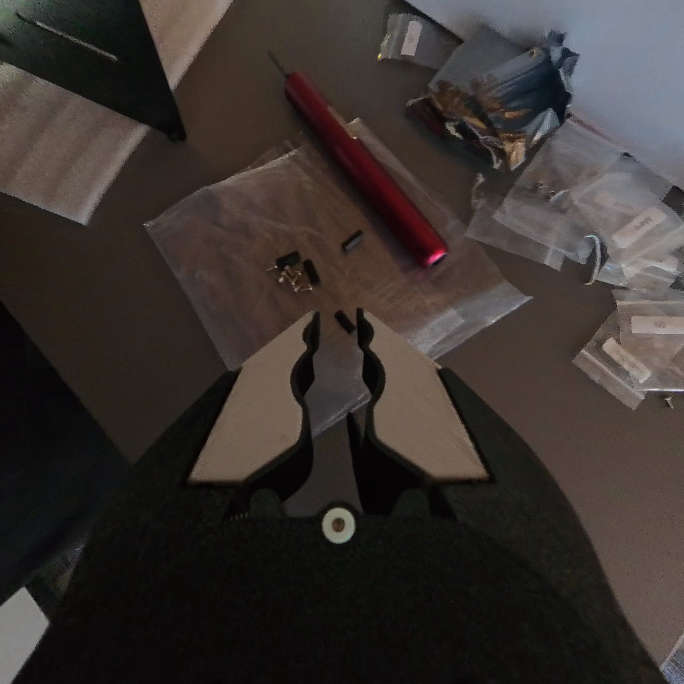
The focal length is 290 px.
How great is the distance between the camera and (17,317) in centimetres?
18.5

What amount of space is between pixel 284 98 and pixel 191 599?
0.278m

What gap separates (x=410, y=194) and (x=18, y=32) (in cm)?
27.4

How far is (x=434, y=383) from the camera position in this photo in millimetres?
89

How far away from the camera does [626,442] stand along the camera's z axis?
16.0 cm

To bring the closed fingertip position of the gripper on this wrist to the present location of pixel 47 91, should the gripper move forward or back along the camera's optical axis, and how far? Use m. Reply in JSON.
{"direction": "forward", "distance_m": 0.062}

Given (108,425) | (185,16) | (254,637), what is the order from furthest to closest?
(185,16), (108,425), (254,637)

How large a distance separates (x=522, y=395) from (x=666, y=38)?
200mm

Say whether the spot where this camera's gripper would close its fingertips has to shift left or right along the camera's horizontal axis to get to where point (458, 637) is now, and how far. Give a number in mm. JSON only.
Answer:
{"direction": "right", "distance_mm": 17}

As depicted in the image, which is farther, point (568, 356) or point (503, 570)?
point (568, 356)

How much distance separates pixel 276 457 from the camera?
67mm

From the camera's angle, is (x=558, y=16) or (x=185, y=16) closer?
(x=558, y=16)

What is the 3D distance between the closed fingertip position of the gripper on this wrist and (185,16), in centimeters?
28.3

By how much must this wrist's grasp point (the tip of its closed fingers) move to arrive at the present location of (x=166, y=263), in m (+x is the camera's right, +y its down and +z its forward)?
(-0.115, -0.037, 0.037)

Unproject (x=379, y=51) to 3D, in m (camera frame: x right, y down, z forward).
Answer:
(0.029, -0.221, 0.219)

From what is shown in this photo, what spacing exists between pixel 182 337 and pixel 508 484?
0.183 meters

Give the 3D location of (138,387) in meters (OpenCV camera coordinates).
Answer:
(-0.124, 0.028, 0.174)

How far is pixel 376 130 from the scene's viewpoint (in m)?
0.206

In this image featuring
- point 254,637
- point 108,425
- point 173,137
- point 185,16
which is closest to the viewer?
point 254,637

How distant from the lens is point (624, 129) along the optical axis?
0.186 m

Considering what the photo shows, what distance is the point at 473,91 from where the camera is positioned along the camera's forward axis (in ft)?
0.588

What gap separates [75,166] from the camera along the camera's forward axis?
201 mm

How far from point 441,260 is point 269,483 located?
0.166 meters

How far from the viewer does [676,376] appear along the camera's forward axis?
16.1 centimetres

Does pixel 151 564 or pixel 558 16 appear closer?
pixel 151 564

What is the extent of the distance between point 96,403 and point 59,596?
1442mm

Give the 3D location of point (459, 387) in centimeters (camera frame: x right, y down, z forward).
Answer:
(3.5, 1.4, 8.7)
